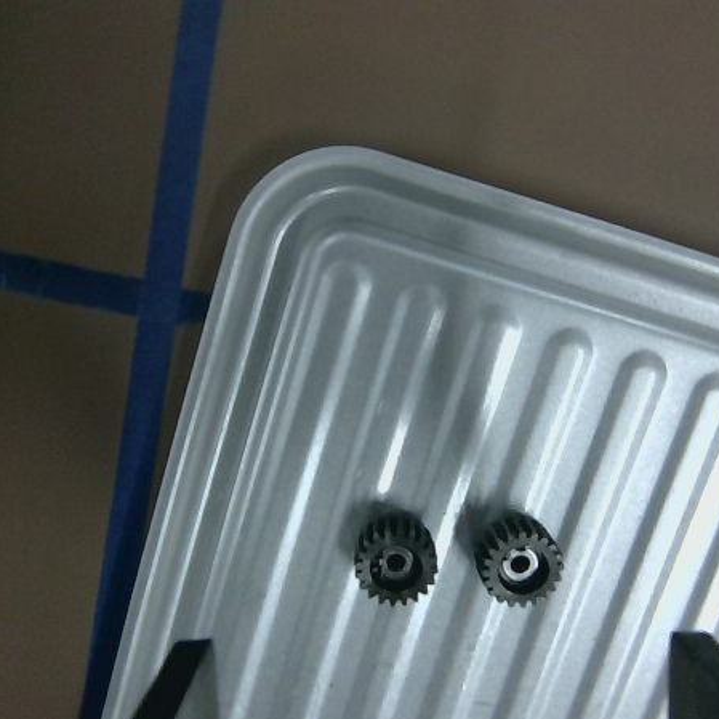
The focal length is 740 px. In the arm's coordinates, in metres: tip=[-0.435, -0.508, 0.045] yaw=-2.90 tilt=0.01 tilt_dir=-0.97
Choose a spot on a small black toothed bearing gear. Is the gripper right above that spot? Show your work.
Small black toothed bearing gear: pixel (396, 556)
Spot straight below the gripper: (429, 596)
Offset right in the picture ≈ -0.008 m
Offset up in the picture ≈ 0.009 m
Picture right, in the arm's axes = (cos(yaw), sin(yaw)) = (cos(-2.90), sin(-2.90)) = (-0.971, -0.239)
Picture up, in the arm's axes = (-sin(yaw), cos(yaw)) = (0.239, -0.971)
Move = offset right × picture right + offset up × picture up = -0.008 × (-0.971, -0.239) + 0.009 × (0.239, -0.971) = (0.010, -0.007) m
Target = tip + move = (-0.435, -0.508) + (0.010, -0.007) = (-0.425, -0.515) m
Length of the move = √(0.010² + (-0.007)²) = 0.012 m
Lined up (within 0.02 m)? 0.012 < 0.02, so yes
